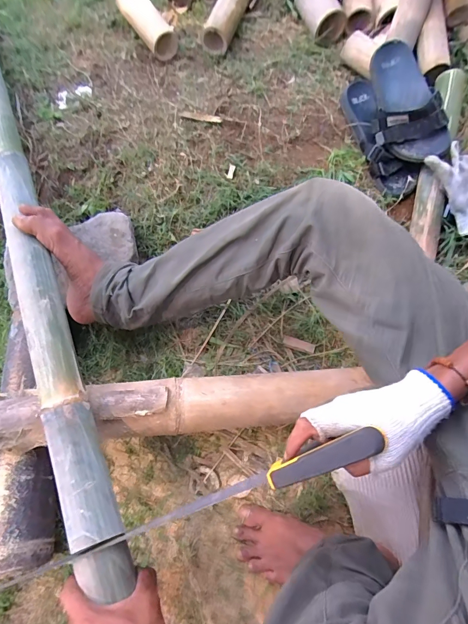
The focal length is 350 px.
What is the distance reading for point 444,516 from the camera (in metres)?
0.33

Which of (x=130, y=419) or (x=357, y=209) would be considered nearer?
(x=357, y=209)

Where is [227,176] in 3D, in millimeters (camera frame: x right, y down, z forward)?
(-16, -303, 810)

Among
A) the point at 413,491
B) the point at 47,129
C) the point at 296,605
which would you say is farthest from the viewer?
the point at 47,129

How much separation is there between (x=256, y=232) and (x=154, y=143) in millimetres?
459

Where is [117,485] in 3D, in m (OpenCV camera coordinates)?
(-0.214, 0.316, 0.621)

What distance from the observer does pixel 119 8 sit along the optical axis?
0.98m

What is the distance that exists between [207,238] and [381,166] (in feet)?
1.51

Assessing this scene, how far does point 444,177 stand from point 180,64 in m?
0.69

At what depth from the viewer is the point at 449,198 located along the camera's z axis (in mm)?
739

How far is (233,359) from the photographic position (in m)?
0.73

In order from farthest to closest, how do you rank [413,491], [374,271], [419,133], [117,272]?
[419,133], [117,272], [413,491], [374,271]

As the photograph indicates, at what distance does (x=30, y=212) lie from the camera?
0.60 m

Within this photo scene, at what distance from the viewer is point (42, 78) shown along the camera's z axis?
0.92m

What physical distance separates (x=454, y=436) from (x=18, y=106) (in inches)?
44.22

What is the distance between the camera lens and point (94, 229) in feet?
2.39

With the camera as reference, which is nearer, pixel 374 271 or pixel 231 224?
pixel 374 271

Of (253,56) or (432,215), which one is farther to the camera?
(253,56)

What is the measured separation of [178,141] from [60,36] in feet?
1.65

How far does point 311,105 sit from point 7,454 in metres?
0.94

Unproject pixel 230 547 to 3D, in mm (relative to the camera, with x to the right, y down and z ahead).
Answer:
(-7, 404, 583)

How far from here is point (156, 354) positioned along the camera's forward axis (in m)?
0.72

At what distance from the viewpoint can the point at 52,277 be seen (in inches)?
22.67
